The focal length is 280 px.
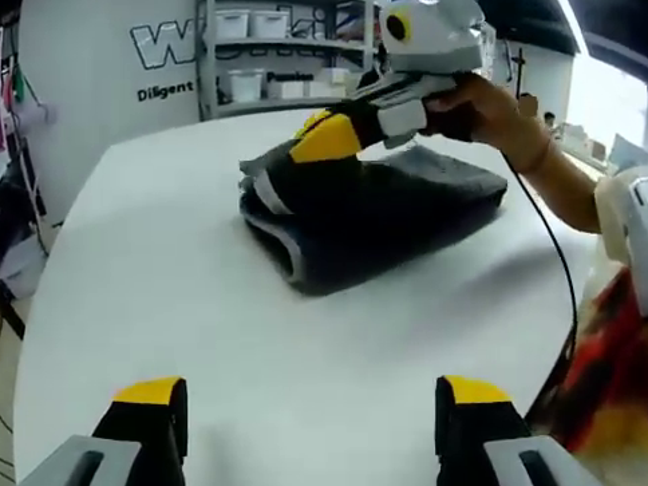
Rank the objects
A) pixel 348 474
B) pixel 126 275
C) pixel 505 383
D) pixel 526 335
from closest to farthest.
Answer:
pixel 348 474
pixel 505 383
pixel 526 335
pixel 126 275

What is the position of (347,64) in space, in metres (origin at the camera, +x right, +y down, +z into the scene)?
(0.302, -2.119, 2.895)

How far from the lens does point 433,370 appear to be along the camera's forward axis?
0.521 feet

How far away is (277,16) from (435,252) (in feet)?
7.861

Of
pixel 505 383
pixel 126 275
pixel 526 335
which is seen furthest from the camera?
pixel 126 275

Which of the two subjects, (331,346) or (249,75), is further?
(249,75)

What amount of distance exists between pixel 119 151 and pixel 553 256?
3.405 ft

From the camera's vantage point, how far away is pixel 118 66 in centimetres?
160.5

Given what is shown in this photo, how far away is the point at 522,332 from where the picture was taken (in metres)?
0.180

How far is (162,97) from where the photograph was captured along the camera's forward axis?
6.679 feet

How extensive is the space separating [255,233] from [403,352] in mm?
186

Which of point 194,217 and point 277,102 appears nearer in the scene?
point 194,217

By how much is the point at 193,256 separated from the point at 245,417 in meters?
0.167

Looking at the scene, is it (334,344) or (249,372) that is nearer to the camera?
(249,372)

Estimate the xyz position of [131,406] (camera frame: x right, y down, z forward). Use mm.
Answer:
(-66, 56, 69)

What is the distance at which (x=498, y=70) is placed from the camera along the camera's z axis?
151.58 inches

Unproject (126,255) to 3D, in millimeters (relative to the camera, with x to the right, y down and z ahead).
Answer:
(-206, 10, 246)

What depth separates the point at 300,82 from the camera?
2243 millimetres

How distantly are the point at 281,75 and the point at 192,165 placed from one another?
105.73 inches

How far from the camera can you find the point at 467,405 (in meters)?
0.077

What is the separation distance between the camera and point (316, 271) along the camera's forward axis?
20.7 centimetres

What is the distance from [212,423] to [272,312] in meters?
0.092

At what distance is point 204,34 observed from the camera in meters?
1.874
